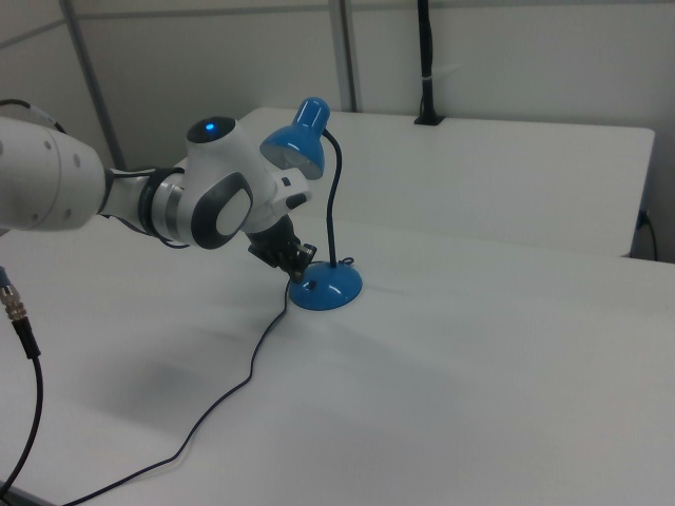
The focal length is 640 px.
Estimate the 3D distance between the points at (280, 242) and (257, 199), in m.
0.103
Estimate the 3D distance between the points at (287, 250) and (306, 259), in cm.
3.5
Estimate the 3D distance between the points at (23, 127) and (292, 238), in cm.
47.7
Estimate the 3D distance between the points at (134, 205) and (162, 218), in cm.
5.3
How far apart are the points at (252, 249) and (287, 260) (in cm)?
7.0
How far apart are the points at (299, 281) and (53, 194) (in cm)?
54.7
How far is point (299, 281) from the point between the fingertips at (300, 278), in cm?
1.4
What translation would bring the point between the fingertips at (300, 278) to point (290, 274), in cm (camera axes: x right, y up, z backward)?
-1.5, 0.8, 2.5
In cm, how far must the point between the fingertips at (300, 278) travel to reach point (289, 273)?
3.3
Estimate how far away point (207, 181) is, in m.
0.847
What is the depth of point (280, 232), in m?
0.998
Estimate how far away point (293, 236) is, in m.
1.029
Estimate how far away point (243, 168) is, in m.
0.884
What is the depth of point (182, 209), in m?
0.839
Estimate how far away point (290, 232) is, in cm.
101.9
